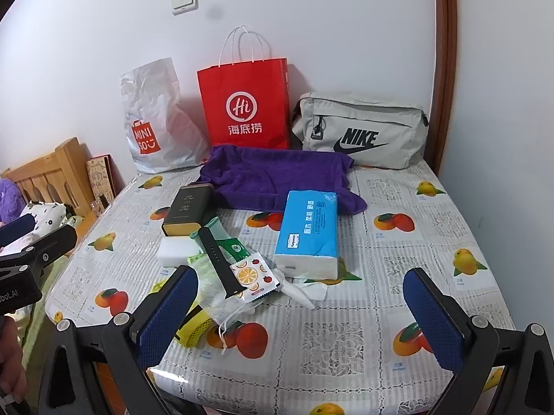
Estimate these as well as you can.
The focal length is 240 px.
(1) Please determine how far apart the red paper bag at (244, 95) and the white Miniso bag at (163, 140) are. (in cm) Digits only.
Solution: 24.8
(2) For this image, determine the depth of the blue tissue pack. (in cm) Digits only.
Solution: 32.7
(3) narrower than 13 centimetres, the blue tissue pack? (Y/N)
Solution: Y.
